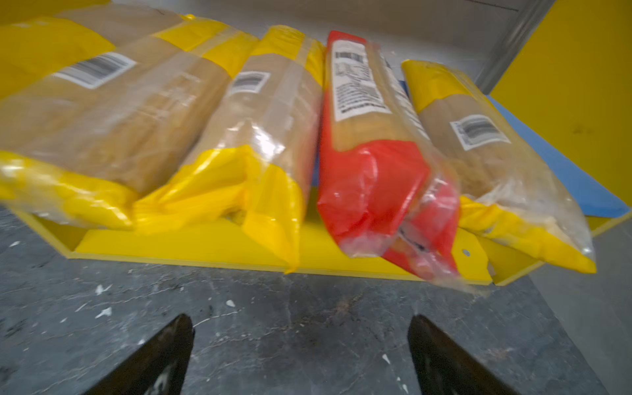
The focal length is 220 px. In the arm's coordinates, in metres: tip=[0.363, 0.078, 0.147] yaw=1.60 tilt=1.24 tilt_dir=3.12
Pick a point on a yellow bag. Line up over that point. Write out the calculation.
Yellow bag: pixel (99, 129)
Where the gripper would land: (277, 377)
Error right in the image ≈ -0.095 m
Error up in the image ≈ 0.059 m
Image right, in the arm's axes = (cos(yaw), sin(yaw)) = (cos(1.60), sin(1.60)) = (-0.029, 1.000)
Image up, in the arm's axes = (-sin(yaw), cos(yaw)) = (-1.000, -0.029)
Move = error right × image right + error up × image up = -0.095 × (-0.029, 1.000) + 0.059 × (-1.000, -0.029) = (-0.056, -0.097) m
New position = tip + move = (0.363, 0.078) + (-0.056, -0.097) = (0.307, -0.019) m
Length of the move = √((-0.056)² + (-0.097)²) = 0.112 m
Lined up before moving (within 0.02 m)? 0.112 ≥ 0.02, so no
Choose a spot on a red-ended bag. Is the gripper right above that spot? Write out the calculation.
Red-ended bag: pixel (389, 191)
Where the gripper would land: (277, 377)
Error right in the image ≈ 0.034 m
Error up in the image ≈ 0.040 m
Image right, in the arm's axes = (cos(yaw), sin(yaw)) = (cos(1.60), sin(1.60)) = (-0.029, 1.000)
Image up, in the arm's axes = (-sin(yaw), cos(yaw)) = (-1.000, -0.029)
Move = error right × image right + error up × image up = 0.034 × (-0.029, 1.000) + 0.040 × (-1.000, -0.029) = (-0.041, 0.033) m
New position = tip + move = (0.363, 0.078) + (-0.041, 0.033) = (0.322, 0.111) m
Length of the move = √((-0.041)² + 0.033²) = 0.053 m
Lined up (within 0.02 m)? 0.053 ≥ 0.02, so no
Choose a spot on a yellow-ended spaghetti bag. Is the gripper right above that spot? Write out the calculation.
Yellow-ended spaghetti bag: pixel (518, 207)
Where the gripper would land: (277, 377)
Error right in the image ≈ 0.112 m
Error up in the image ≈ 0.047 m
Image right, in the arm's axes = (cos(yaw), sin(yaw)) = (cos(1.60), sin(1.60)) = (-0.029, 1.000)
Image up, in the arm's axes = (-sin(yaw), cos(yaw)) = (-1.000, -0.029)
Move = error right × image right + error up × image up = 0.112 × (-0.029, 1.000) + 0.047 × (-1.000, -0.029) = (-0.050, 0.111) m
New position = tip + move = (0.363, 0.078) + (-0.050, 0.111) = (0.313, 0.189) m
Length of the move = √((-0.050)² + 0.111²) = 0.122 m
Lined up (within 0.02 m)? 0.122 ≥ 0.02, so no
